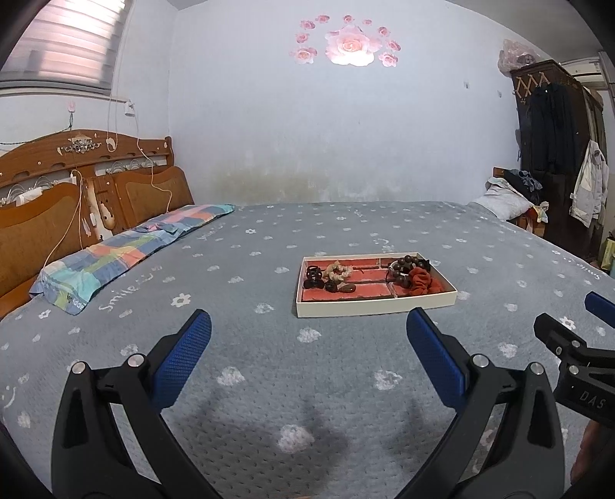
Query: jewelry tray visible?
Result: Yes
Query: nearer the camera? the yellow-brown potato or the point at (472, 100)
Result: I can't find the yellow-brown potato in this picture.
Query: How far back from the lens is the point at (356, 112)?
Result: 1.48 m
